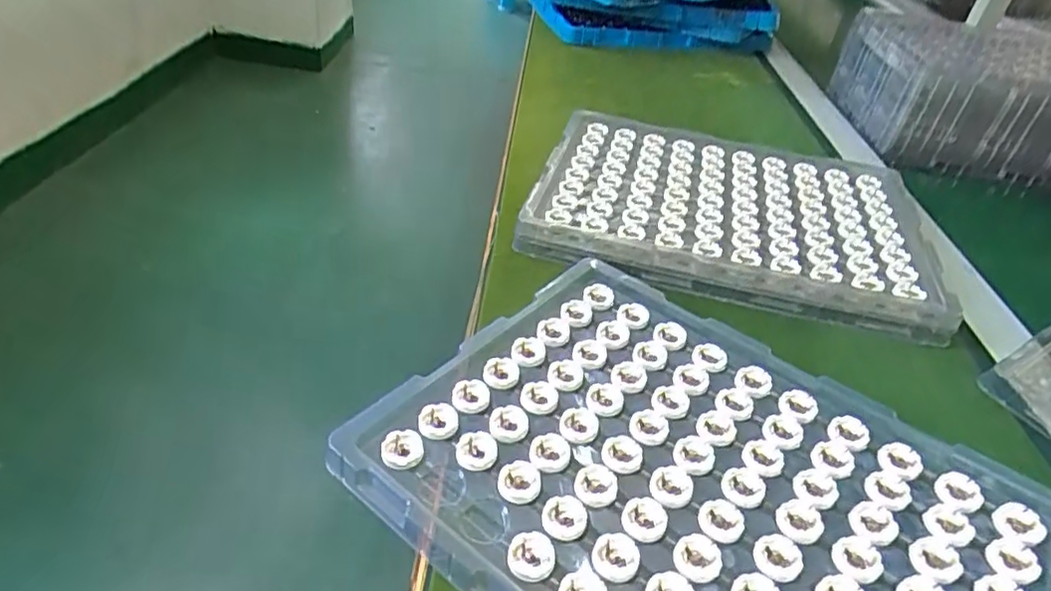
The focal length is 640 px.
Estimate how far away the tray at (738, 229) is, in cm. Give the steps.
Endpoints: (518, 212), (960, 308)
Physical span ≈ 41.9 cm
Span in the image = √((960 − 518)² + (308 − 212)²) = 452 px
Depth = focal length × physical span / span in the image = 640 × 41.9 / 452 = 59.3 cm
